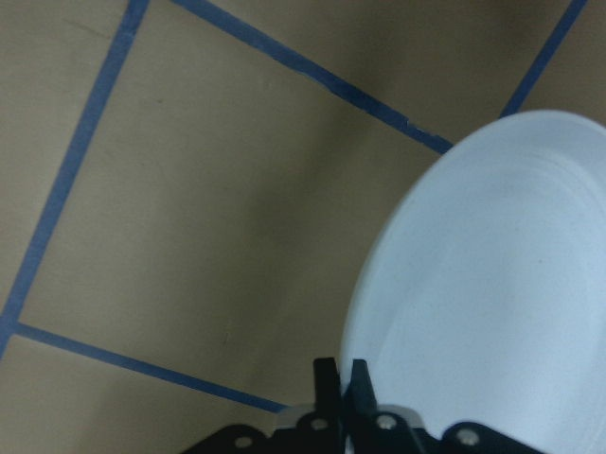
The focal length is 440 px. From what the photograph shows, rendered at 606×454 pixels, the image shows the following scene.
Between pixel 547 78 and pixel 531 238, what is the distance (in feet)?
0.487

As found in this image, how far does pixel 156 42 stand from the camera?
0.786 ft

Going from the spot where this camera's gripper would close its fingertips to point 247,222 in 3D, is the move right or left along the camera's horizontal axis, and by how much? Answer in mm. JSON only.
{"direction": "left", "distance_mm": 49}

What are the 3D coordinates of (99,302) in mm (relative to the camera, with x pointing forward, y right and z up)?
(274, -128, -46)

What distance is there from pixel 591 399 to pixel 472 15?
223 millimetres

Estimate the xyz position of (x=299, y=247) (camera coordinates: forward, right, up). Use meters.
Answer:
(0.287, -0.004, -0.012)

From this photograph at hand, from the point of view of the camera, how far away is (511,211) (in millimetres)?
192

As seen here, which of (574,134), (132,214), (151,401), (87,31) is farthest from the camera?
(151,401)

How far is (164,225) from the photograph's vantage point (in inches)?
10.55

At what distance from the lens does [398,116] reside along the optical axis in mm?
275

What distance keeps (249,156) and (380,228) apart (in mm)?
98

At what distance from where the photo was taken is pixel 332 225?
287 millimetres

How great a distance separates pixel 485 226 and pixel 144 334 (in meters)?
0.216

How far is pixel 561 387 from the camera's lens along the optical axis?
205mm

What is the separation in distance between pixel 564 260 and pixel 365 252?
0.405 feet

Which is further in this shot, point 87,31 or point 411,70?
point 411,70

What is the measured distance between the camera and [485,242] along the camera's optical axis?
0.193m

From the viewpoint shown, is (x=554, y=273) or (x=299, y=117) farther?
(x=299, y=117)

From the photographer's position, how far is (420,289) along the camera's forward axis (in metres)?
0.190

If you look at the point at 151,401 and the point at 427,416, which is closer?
the point at 427,416

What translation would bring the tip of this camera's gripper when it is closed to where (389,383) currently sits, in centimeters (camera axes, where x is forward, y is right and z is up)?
(1.9, 2.2, -0.6)

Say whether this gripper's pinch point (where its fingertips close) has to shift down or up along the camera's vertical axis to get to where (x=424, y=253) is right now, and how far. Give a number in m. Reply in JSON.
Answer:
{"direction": "up", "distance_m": 0.047}

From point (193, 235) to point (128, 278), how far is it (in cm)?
4.9

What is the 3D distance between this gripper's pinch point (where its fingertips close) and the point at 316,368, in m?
0.015

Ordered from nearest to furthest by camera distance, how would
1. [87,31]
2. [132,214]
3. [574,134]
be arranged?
[574,134] < [87,31] < [132,214]

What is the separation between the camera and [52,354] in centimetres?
27.7

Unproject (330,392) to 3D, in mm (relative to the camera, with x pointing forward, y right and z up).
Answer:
(133, 8, -50)
